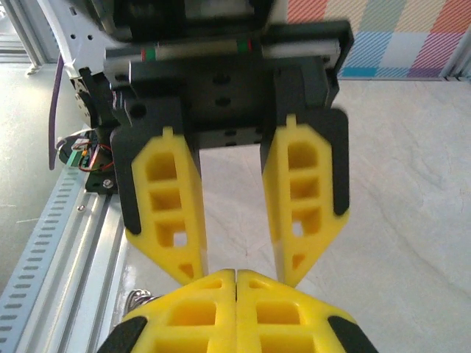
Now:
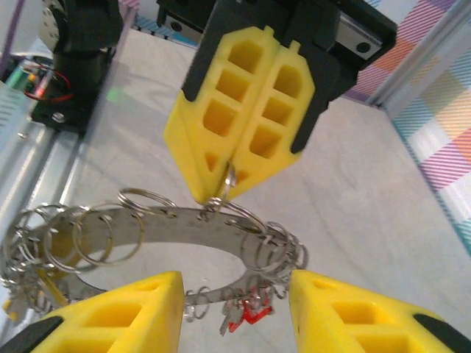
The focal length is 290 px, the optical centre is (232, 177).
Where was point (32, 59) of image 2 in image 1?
[84, 135]
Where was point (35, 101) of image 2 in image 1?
[88, 173]
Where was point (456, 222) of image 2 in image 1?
out of view
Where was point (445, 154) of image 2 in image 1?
out of view
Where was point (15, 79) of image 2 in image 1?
[72, 158]
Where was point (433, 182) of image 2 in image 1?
out of view
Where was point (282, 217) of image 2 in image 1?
[347, 241]
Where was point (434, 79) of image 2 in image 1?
out of view
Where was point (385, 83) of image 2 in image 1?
[460, 47]
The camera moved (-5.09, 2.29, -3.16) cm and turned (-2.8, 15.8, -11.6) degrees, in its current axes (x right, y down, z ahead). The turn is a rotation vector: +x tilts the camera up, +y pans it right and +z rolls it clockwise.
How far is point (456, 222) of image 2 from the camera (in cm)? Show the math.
In image 1: out of view, so can't triangulate
Depth ≈ 62.5 cm
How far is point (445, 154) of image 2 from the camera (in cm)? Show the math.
In image 1: out of view, so can't triangulate
Depth ≈ 67.7 cm
